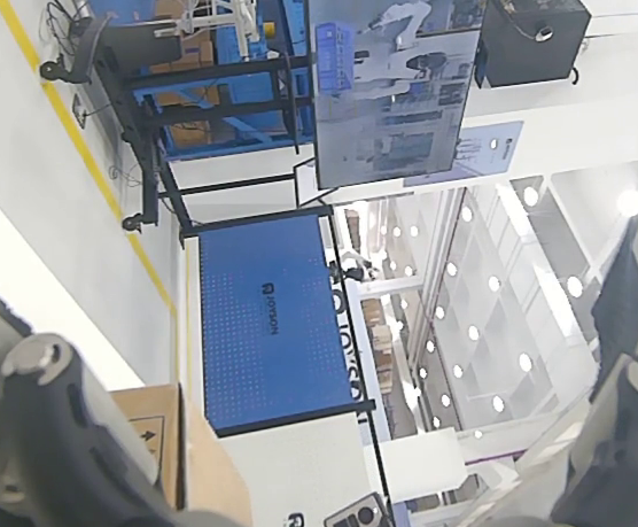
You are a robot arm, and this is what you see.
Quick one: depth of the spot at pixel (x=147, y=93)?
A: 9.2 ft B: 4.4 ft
A
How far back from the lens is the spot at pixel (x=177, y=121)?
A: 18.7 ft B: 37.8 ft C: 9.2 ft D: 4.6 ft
C
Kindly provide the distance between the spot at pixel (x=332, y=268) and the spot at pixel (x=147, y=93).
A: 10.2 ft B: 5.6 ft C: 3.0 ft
B
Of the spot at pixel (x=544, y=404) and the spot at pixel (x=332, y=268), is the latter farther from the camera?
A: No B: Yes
A
